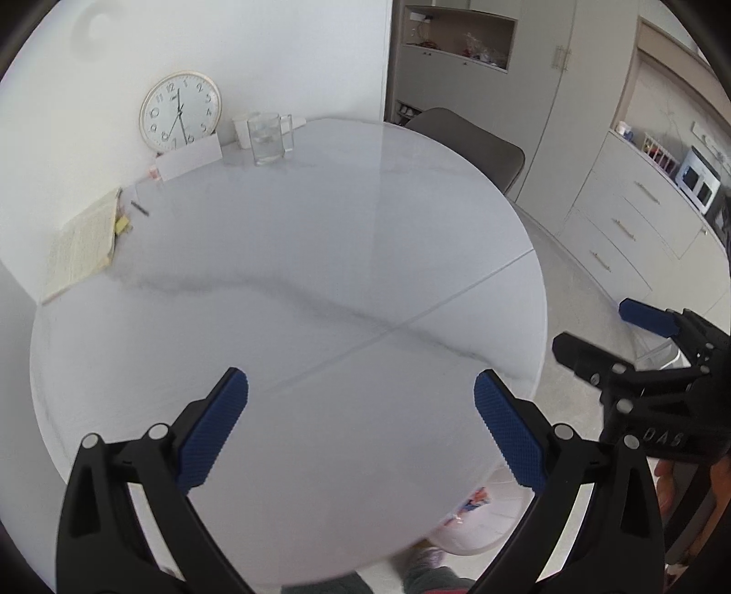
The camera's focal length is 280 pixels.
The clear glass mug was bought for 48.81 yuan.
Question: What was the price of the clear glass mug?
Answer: 48.81 yuan

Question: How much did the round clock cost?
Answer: The photo can't show what the clock cost, so I can't tell.

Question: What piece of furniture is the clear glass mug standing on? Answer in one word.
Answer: Table

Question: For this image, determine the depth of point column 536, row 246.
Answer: 153.4 cm

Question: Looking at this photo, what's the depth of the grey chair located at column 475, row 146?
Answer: 62.2 cm

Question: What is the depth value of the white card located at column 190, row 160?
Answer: 57.9 cm

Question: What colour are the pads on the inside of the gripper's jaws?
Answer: The pads are blue.

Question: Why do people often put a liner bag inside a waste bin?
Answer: A liner keeps the bin clean and makes the rubbish easier to take out.

